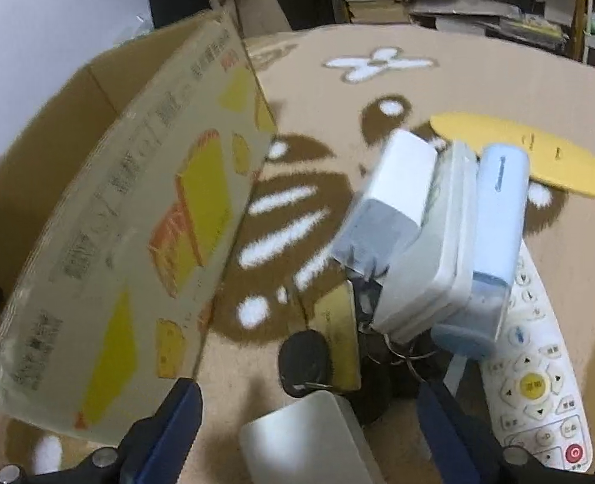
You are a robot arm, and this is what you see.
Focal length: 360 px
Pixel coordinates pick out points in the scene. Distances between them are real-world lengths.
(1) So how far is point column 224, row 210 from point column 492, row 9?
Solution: I'd say 990 mm.
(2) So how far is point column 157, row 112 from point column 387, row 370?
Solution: I'd say 150 mm.
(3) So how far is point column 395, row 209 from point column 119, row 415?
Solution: I'd say 141 mm.
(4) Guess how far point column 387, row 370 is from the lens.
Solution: I'd estimate 147 mm.
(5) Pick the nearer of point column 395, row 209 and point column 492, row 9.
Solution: Point column 395, row 209 is nearer the lens.
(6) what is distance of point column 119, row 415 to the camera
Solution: Somewhere near 119 mm.
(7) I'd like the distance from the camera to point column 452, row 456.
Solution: I'd estimate 71 mm.
